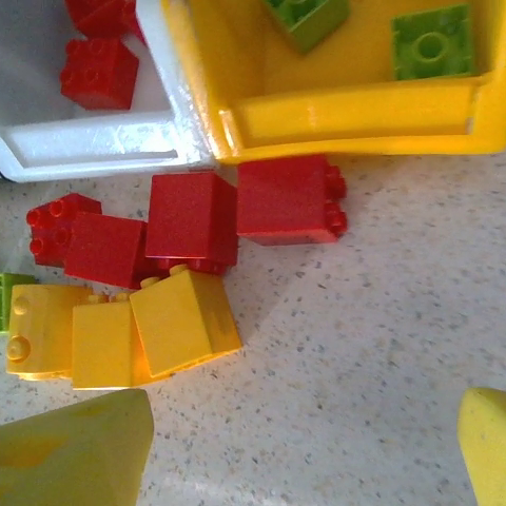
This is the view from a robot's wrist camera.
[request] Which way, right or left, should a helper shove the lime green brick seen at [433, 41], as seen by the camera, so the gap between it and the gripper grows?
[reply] Right.
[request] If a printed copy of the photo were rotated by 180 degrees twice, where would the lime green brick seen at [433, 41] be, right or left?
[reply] Right.
